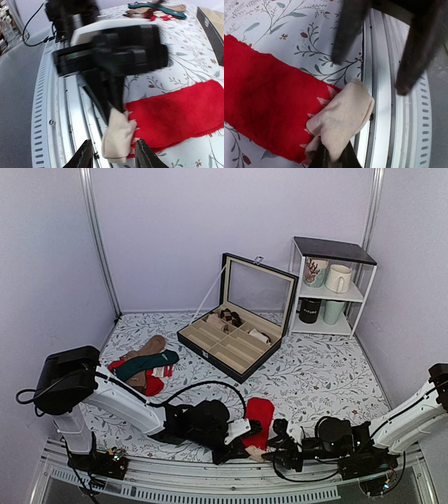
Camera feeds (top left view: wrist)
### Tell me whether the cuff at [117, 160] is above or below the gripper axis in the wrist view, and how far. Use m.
down: 0.034

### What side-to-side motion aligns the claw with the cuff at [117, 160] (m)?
right: 0.004

